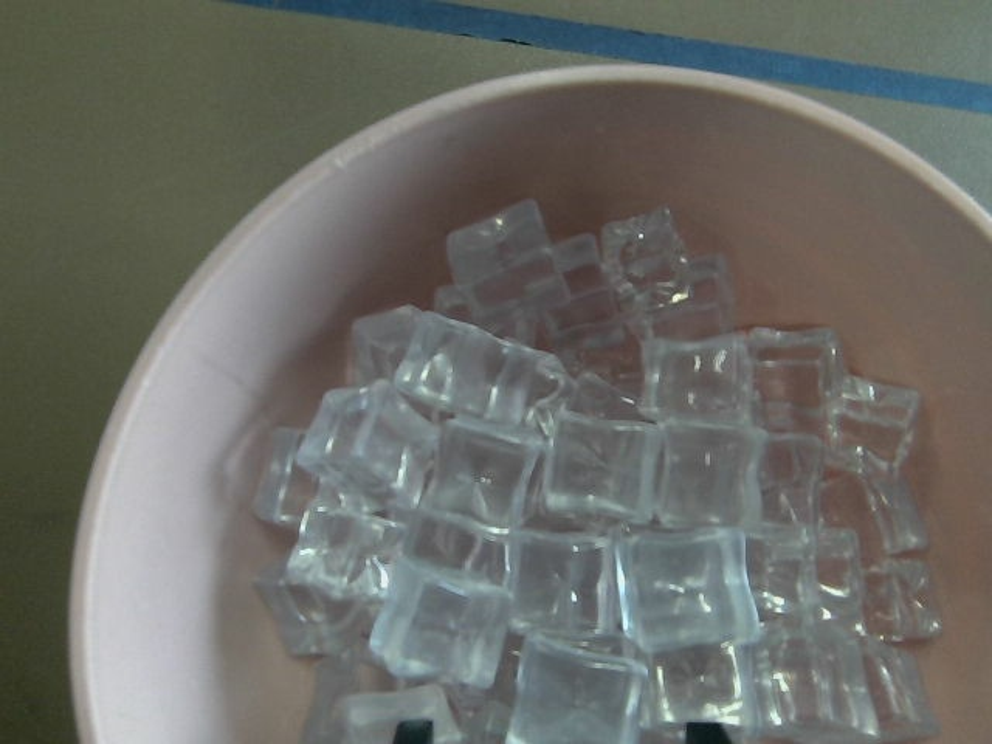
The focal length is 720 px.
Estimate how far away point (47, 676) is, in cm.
21.5
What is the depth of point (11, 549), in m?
0.22
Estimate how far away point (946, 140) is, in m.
0.24
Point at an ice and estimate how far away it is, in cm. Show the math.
Pixel: (577, 696)
Opposite edges: (517, 688), (638, 709)
Apparent size = sqrt((638 - 517)^2 + (709 - 688)^2) = 123 px
Real size ≈ 2.6 cm
Distance = focal length * real size / apparent size = 720 * 2.6 / 123 = 15.2 cm
